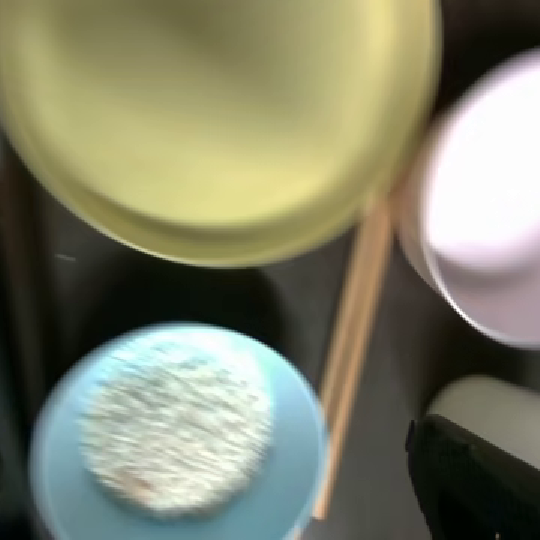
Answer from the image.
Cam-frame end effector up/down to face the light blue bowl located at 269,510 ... down
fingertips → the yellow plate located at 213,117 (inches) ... 6
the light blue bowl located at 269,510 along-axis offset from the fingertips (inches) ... 3
